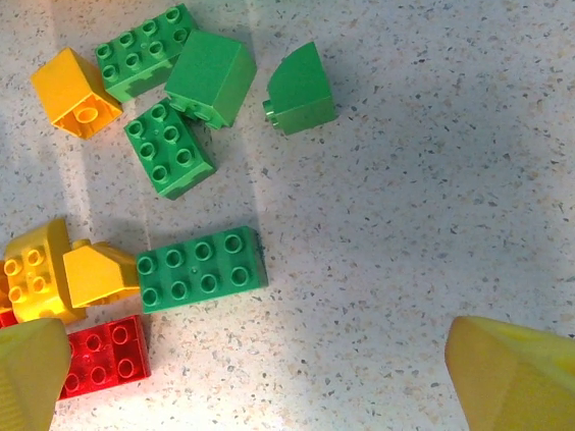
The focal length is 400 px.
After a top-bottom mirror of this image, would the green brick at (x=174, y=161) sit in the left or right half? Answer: left
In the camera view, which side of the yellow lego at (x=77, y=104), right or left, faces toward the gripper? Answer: right
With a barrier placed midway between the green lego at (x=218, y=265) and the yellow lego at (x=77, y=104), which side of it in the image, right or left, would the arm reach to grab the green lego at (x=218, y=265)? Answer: right
